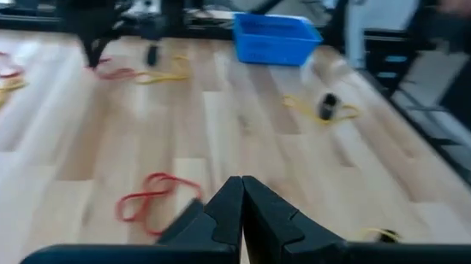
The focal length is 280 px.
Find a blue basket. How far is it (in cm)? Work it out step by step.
Pixel: (278, 40)
Opposite edges: (234, 37), (319, 44)
Size in the image = sqrt((319 - 234)**2 + (44 - 37)**2) = 85 px
True size ~ 15.3 cm
Distance = focal length * true size / size in the image = 280 * 15.3 / 85 = 50.4 cm
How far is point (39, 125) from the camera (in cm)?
34.5
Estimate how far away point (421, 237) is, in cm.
28.3
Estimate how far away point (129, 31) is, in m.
0.555
